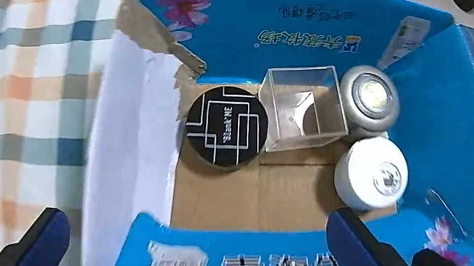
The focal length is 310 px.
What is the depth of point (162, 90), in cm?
28.8
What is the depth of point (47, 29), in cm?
35.3
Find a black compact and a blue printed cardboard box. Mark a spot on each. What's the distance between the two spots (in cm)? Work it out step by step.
Black compact: at (227, 122), depth ≈ 28.0 cm
Blue printed cardboard box: at (184, 241), depth ≈ 25.9 cm
Offset across the image ≈ 11.1 cm
Depth offset = 28.0 - 25.9 = 2.1 cm
Total distance = √(offset across the image² + depth offset²) = √(11.1² + 2.1²) = 11.3 cm
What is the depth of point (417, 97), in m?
0.272
